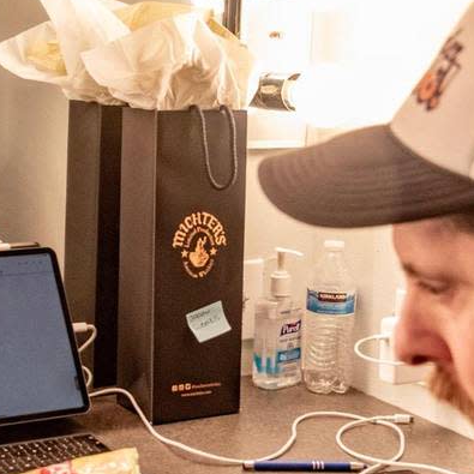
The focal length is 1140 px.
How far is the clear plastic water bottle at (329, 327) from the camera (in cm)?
166.6
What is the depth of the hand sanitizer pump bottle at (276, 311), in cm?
165.1
